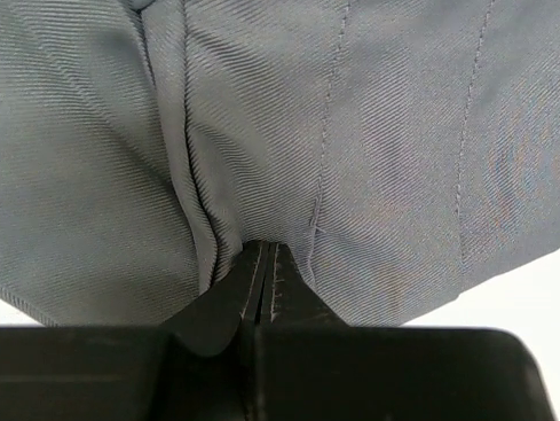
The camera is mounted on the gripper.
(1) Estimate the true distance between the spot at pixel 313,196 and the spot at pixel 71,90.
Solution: 0.078 meters
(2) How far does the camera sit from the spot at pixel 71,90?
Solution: 0.123 meters
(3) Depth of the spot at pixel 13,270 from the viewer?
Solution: 0.134 meters
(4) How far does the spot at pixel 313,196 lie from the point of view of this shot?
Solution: 0.148 meters
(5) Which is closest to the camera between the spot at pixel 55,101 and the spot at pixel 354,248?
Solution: the spot at pixel 55,101
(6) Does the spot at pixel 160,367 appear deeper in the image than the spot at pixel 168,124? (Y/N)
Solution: N
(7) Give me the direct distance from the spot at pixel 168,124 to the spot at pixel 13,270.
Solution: 0.064 meters
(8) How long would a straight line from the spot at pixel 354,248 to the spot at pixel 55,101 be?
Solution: 0.105 meters
